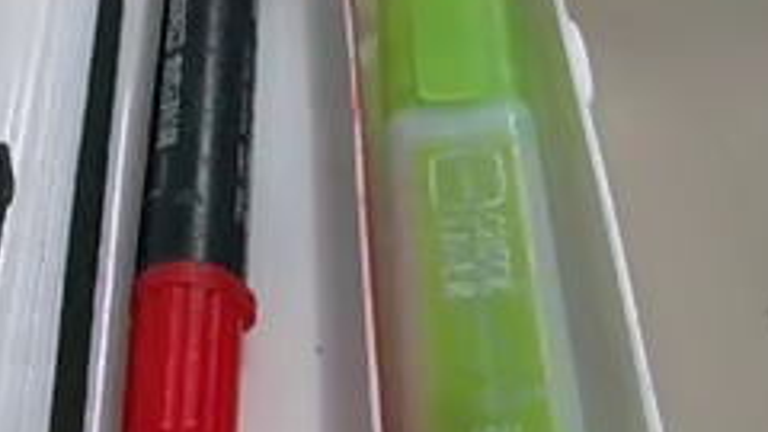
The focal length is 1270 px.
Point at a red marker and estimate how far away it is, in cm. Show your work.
Pixel: (193, 302)
Endpoints: (147, 186), (249, 194)
Size in pixels = √((249 - 147)² + (194 - 186)²) = 102 px
Real size ≈ 1.7 cm
Distance from the camera = focal length × real size / size in pixels = 1270 × 1.7 / 102 = 21.2 cm
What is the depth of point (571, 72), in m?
0.210
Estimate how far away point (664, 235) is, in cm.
20.2
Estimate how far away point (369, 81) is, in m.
0.233
